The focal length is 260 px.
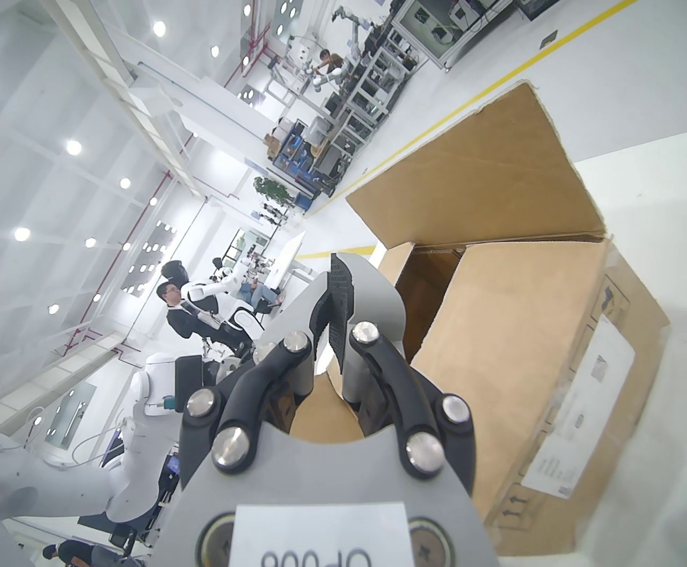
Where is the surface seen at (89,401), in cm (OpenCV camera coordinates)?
(-529.3, 278.6, 530.0)

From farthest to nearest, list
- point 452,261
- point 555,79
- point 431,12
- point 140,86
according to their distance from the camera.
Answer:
1. point 140,86
2. point 431,12
3. point 555,79
4. point 452,261

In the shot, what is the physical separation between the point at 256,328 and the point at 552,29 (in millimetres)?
3323

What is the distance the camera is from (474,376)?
199mm

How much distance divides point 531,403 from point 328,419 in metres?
0.239

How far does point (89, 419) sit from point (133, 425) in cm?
743.9

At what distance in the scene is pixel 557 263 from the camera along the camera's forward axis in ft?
0.599

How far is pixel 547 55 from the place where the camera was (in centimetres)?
146.5

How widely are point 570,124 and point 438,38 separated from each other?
98.81 inches

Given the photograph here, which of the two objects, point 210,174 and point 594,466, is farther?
point 210,174

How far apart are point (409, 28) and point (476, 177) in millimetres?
3768

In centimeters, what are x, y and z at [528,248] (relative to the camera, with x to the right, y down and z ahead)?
(16.6, -2.1, 20.9)

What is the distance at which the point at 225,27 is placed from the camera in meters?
4.797

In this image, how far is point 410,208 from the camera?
12.12 inches

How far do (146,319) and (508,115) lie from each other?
25.053ft

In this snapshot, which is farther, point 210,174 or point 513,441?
point 210,174

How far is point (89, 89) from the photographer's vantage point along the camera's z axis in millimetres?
3511

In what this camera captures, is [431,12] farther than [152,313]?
No

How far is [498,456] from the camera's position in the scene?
0.523ft

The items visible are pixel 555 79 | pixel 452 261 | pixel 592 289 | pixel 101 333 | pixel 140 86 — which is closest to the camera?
pixel 592 289

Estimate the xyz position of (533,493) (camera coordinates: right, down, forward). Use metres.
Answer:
(0.137, 0.149, 0.158)

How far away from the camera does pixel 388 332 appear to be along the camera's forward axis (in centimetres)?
9.4

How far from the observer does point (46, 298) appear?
4.493 meters
